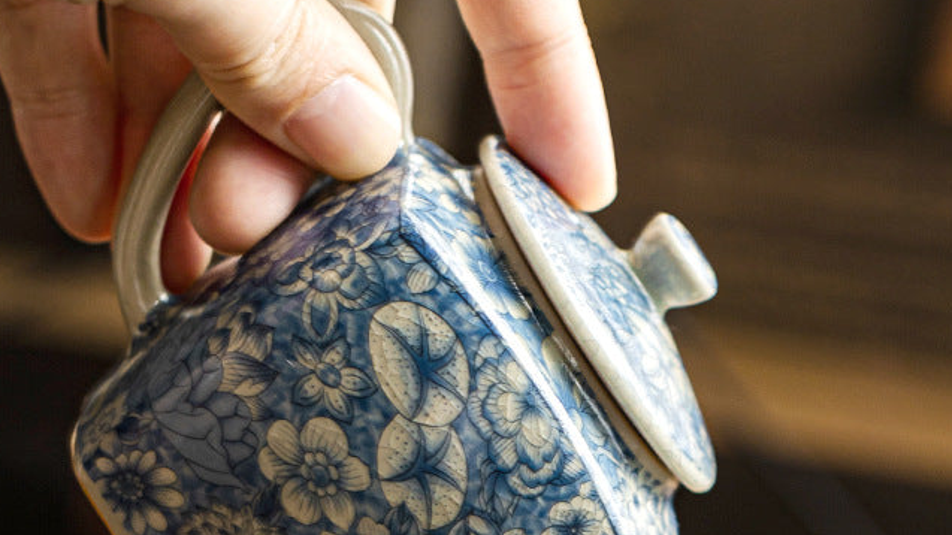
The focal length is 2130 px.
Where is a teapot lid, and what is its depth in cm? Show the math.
Location: (614, 305)
Edges: (495, 138), (713, 481)
Size in the image = sqrt((713 - 495)^2 + (481 - 138)^2) = 406 px
True size ≈ 5.8 cm
Depth = focal length * true size / size in the image = 2130 * 5.8 / 406 = 30.4 cm
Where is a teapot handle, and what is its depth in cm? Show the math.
Location: (184, 144)
Edges: (112, 248), (384, 21)
Size in the image = sqrt((384 - 112)^2 + (248 - 21)^2) = 354 px
True size ≈ 5.3 cm
Depth = focal length * true size / size in the image = 2130 * 5.3 / 354 = 31.9 cm
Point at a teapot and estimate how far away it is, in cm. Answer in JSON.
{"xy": [413, 450], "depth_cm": 28.3}
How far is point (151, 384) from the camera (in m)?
0.298
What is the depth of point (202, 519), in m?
0.294
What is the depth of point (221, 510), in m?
0.292
